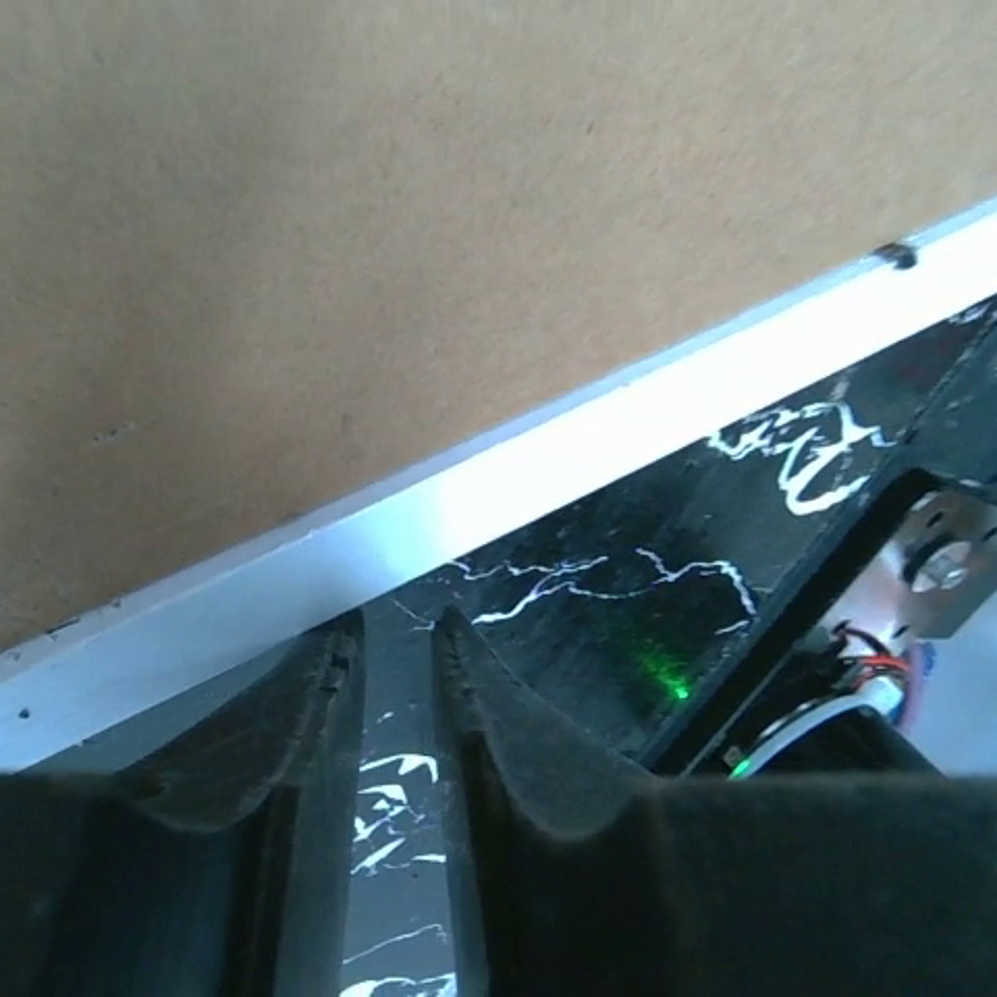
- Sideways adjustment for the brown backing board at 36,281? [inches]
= left 1.3
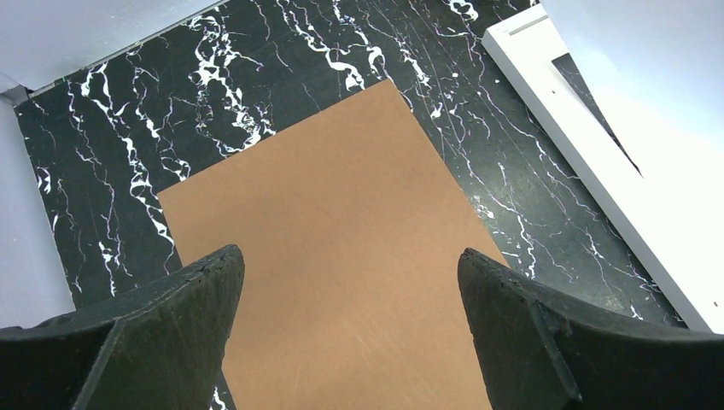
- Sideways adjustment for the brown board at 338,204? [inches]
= left 0.6
